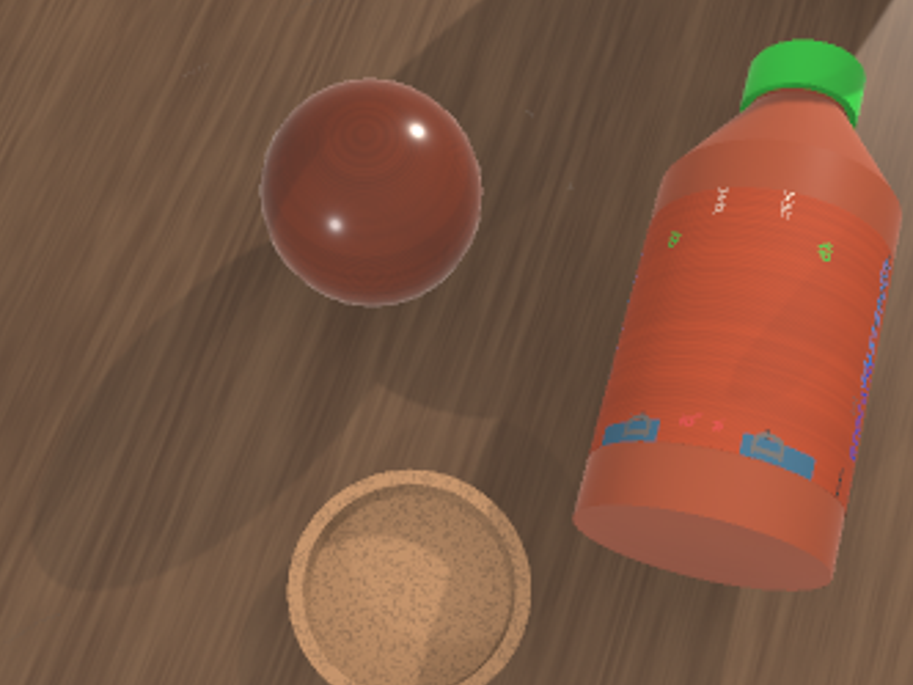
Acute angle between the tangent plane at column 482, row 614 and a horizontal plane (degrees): 0 degrees
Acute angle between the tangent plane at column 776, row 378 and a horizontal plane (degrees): 5 degrees
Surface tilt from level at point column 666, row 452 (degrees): 32 degrees
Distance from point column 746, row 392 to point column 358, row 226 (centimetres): 9.6 cm
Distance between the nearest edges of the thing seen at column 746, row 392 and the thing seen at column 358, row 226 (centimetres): 4.2 cm
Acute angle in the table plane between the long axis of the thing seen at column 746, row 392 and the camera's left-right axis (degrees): 74 degrees
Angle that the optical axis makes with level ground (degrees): 68 degrees
